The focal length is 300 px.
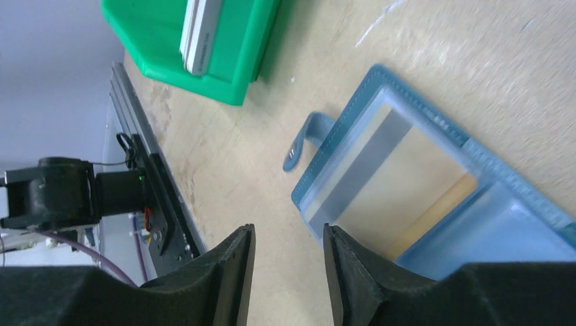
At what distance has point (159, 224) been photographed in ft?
1.31

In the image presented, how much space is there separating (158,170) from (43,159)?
0.420 ft

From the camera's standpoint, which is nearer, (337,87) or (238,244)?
(238,244)

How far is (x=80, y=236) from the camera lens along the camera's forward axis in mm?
387

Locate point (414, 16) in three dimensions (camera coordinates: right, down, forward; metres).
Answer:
(0.057, -0.071, 0.137)

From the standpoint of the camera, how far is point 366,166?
0.487 ft

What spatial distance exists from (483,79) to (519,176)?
0.134 ft

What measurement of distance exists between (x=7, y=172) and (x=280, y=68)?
0.34m

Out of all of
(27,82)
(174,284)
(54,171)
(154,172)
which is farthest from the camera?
(27,82)

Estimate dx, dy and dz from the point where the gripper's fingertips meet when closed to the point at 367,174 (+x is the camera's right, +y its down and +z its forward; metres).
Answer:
(0.039, -0.023, 0.000)

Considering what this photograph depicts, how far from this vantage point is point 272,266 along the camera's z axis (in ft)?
0.77

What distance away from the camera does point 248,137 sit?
0.809ft

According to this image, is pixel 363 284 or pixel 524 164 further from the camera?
pixel 524 164

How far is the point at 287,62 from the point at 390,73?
0.08 meters

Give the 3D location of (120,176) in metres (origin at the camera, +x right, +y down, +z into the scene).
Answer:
(-0.242, 0.014, 0.409)

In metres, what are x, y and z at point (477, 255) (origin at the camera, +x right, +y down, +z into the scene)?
(0.072, 0.034, 0.114)

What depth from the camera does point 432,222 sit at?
0.13 meters

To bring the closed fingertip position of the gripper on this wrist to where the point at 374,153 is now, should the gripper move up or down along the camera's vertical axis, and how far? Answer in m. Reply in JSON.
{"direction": "up", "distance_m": 0.033}

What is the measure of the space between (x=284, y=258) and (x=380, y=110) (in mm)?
135

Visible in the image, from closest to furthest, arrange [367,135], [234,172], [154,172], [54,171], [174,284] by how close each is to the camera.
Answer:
[174,284] → [367,135] → [234,172] → [54,171] → [154,172]

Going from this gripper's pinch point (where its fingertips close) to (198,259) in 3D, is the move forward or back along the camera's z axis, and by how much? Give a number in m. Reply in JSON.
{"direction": "back", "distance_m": 0.053}

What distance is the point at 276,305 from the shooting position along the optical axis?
234mm

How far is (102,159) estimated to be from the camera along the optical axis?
71.6 cm

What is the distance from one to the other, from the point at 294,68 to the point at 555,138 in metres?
0.15

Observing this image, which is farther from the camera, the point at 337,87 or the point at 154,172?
the point at 154,172

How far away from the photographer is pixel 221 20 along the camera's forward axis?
182 mm

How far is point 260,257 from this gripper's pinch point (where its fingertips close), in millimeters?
114
